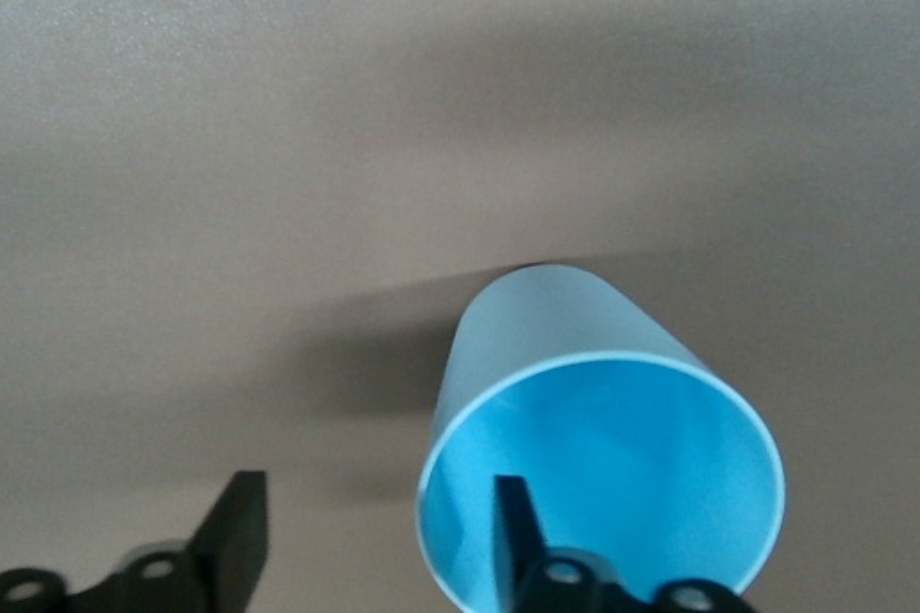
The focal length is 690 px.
<question>How far ahead, along the approach direction, is the blue cup from the gripper fingers?</question>
<answer>2.8 centimeters.</answer>
<question>Which way should I jog the tool to line it up with the blue cup, left or right?</question>
<answer>Right.</answer>
<question>Up or down, and how much, to bring the fingers in line with the blue cup in the wrist camera picture?</question>
<answer>0.6 centimeters up.</answer>
